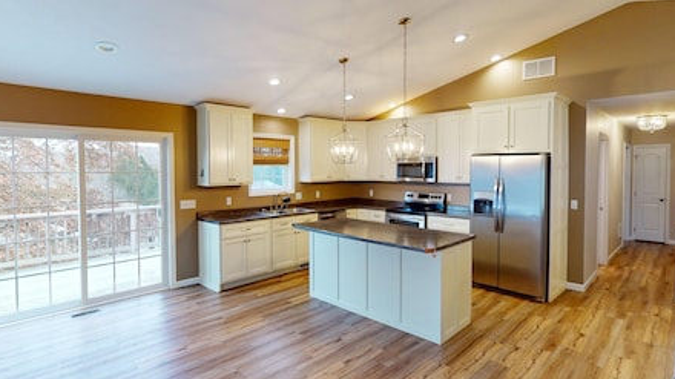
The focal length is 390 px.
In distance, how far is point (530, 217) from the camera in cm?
437

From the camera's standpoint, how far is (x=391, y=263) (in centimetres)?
378

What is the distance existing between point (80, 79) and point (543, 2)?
478cm

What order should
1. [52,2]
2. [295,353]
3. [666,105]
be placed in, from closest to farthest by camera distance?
[52,2]
[295,353]
[666,105]

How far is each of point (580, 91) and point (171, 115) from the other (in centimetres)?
513

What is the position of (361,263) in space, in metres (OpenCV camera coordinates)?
(0.26, 0.77, 4.07)

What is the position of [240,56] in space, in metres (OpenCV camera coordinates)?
(-0.99, -1.37, 3.94)

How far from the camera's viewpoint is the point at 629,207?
7.70m

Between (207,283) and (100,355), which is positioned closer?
(100,355)

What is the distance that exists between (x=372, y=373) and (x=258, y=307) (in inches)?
70.1

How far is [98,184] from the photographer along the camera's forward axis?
14.9 ft

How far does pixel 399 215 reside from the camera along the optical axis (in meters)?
5.71

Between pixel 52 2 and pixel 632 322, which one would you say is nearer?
pixel 52 2

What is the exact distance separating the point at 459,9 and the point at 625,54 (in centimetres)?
223

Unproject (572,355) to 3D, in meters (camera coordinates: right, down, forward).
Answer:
(1.97, 1.38, 3.19)

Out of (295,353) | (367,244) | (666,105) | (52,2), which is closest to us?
(52,2)

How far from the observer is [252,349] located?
3.43 metres

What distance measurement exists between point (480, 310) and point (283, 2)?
11.9ft

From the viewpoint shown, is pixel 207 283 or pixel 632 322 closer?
pixel 632 322

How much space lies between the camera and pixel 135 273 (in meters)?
4.88

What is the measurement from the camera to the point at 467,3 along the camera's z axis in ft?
11.7

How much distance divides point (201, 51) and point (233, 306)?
108 inches

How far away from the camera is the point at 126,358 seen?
331 cm
